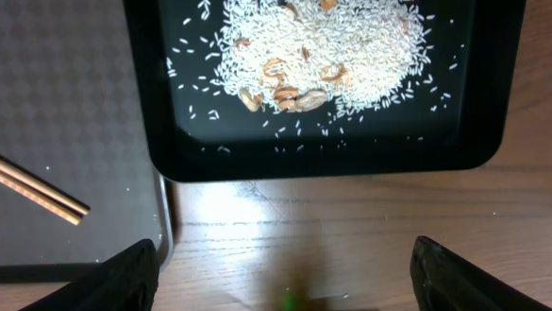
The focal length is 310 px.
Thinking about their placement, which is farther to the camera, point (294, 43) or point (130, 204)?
point (130, 204)

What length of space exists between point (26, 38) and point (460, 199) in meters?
0.41

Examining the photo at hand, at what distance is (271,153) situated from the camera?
274mm

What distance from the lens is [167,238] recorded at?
11.68 inches

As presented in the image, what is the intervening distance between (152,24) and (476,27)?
257 mm

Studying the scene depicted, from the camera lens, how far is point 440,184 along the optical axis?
0.940 ft

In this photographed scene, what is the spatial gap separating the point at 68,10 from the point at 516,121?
0.39m

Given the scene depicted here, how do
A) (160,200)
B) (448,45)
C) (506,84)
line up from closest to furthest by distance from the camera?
(506,84) → (448,45) → (160,200)

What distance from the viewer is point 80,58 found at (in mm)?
250

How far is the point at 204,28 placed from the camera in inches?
9.58

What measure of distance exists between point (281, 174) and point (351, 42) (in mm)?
121

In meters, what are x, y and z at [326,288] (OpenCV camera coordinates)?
(0.053, 0.140, 0.322)

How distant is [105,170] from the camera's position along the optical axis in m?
0.28

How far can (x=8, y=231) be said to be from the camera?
298 mm

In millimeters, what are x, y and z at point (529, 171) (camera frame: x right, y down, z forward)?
(239, 15, 283)

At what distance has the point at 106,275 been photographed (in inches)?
2.99

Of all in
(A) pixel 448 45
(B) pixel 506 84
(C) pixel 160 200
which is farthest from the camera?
(C) pixel 160 200

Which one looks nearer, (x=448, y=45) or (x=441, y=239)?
(x=448, y=45)

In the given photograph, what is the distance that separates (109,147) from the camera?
0.893 feet

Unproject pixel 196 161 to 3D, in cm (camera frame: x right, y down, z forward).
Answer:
(-7.0, 0.5, 27.2)

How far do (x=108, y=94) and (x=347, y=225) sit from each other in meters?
0.25

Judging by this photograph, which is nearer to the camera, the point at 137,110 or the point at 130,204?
the point at 137,110

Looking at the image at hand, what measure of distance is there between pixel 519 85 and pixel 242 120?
0.24 meters
